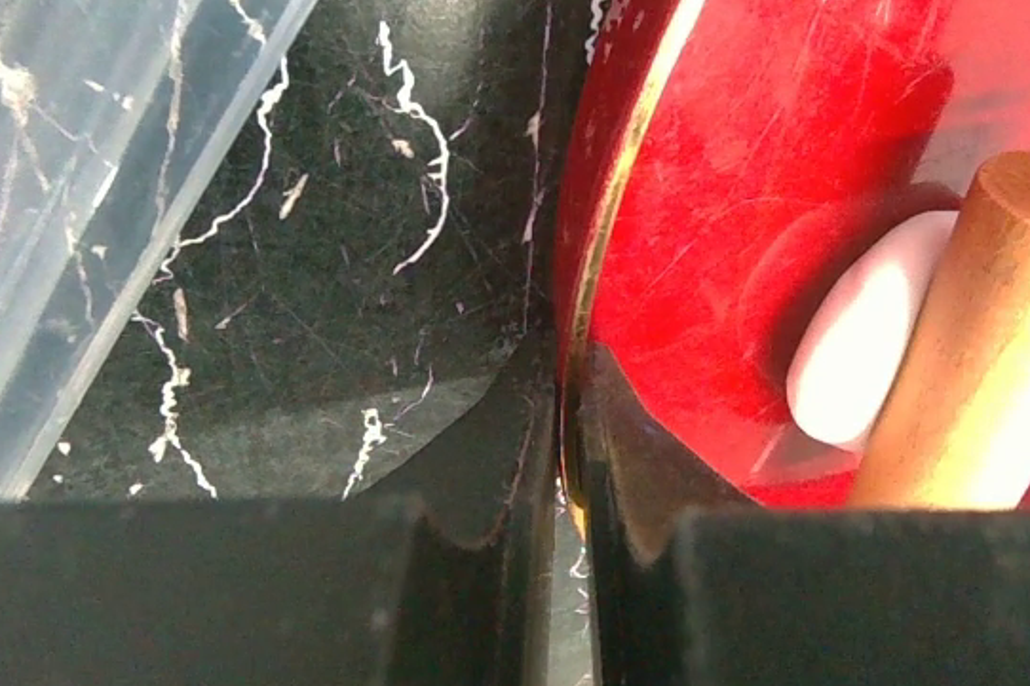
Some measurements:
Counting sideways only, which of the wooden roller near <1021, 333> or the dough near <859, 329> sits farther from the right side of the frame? the dough
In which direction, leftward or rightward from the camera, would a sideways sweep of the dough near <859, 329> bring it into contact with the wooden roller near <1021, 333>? rightward
